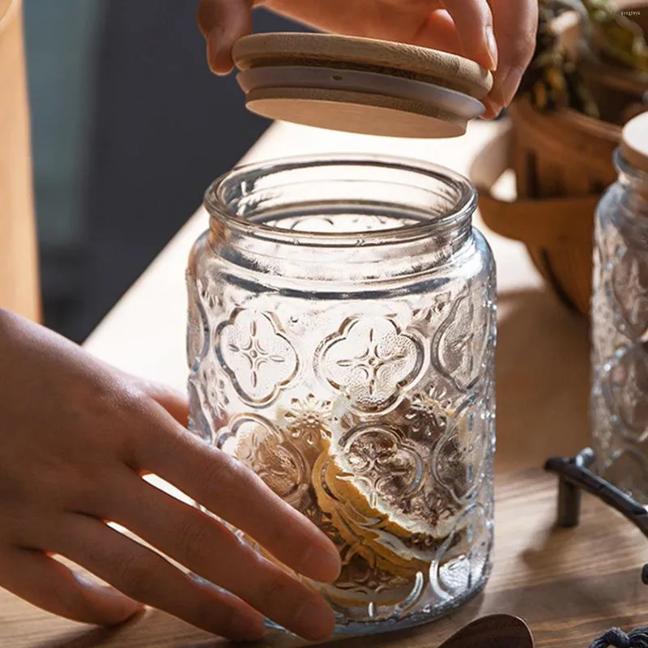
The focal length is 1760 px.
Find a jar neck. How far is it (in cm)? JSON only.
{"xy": [341, 217], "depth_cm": 64.1}
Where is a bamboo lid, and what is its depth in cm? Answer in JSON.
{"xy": [359, 84], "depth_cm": 53.8}
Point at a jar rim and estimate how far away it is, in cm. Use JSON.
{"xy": [343, 238], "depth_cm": 54.8}
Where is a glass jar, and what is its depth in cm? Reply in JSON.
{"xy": [355, 370], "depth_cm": 56.8}
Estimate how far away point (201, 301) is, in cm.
59.5
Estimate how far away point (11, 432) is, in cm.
57.4
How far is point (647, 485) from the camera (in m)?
0.681
